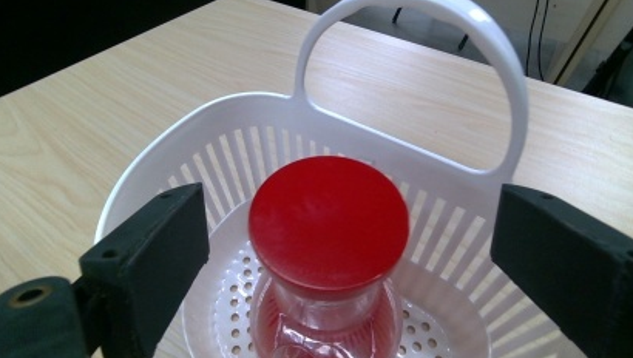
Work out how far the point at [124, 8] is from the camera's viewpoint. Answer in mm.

Roughly 885 millimetres from the viewpoint.

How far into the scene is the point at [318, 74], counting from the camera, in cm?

It's about 35.0 centimetres away.

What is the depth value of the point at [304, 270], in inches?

The point at [304, 270] sits about 3.2 inches away.

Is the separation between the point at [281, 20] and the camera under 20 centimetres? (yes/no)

No

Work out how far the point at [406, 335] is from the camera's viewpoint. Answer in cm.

Close to 17.9 centimetres.

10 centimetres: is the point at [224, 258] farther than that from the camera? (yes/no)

Yes

